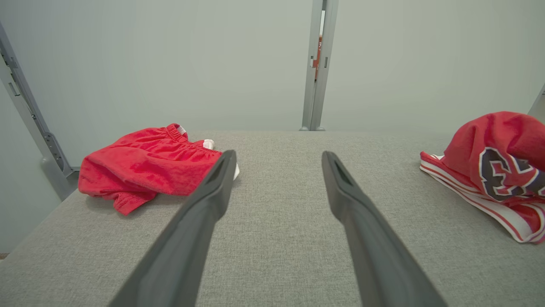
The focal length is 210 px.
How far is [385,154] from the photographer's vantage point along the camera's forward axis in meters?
0.385

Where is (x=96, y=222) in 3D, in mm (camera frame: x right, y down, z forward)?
(-218, 95, 250)

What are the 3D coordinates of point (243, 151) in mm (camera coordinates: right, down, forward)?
(-54, 10, 389)

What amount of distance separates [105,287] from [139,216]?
83mm

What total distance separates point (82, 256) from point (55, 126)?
2.701 ft

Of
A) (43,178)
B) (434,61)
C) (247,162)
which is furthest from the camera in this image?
(434,61)

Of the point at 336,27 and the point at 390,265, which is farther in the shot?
the point at 336,27

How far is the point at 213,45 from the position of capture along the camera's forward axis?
660 millimetres

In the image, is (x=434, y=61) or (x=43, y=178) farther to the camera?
(x=434, y=61)

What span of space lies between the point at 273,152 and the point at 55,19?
791mm

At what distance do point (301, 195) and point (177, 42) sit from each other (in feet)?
2.075

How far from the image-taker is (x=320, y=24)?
652 millimetres

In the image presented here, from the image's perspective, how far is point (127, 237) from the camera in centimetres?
23.0

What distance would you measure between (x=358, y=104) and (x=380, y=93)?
0.085 metres

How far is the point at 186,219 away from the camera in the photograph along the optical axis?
2.64 inches

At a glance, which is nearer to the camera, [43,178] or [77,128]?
[43,178]

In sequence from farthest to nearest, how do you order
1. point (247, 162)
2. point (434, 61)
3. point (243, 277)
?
point (434, 61) > point (247, 162) > point (243, 277)

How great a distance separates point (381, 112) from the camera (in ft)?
2.644

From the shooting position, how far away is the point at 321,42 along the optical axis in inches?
26.71

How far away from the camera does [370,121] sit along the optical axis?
2.696ft

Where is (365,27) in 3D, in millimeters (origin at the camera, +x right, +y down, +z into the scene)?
(302, -382, 661)

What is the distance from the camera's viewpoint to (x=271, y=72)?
71.2 centimetres

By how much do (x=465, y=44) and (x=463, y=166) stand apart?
720 millimetres
